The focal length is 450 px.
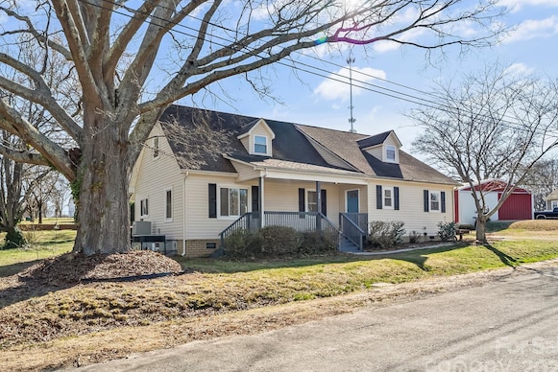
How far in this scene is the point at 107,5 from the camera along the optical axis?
1063 cm

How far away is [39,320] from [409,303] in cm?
660

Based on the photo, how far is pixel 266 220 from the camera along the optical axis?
56.6 feet

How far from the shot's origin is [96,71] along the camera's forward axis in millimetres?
11902

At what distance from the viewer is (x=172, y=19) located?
11.5 m

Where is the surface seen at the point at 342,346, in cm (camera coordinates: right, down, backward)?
(81, 207, -579)

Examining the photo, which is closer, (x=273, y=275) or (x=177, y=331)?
(x=177, y=331)

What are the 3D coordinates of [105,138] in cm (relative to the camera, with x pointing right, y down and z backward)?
(-450, -123, -1184)

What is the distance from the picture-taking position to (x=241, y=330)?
22.6 ft

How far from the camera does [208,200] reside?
58.8 feet

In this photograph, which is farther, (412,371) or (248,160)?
(248,160)

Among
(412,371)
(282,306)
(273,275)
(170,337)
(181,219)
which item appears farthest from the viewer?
(181,219)

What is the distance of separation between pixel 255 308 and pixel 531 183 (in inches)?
834

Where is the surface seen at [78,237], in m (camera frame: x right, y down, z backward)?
(-5.14, 1.32, -11.70)

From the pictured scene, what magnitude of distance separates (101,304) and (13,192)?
18.9 meters

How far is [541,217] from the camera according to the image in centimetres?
4285

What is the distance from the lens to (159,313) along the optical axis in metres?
8.20

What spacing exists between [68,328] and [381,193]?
57.0 ft

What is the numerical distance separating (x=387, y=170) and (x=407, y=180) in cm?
119

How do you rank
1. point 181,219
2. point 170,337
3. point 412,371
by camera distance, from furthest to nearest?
point 181,219, point 170,337, point 412,371

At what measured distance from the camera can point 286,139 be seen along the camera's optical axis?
22525 mm

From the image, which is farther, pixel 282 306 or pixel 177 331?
pixel 282 306

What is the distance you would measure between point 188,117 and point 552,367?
18.5 metres
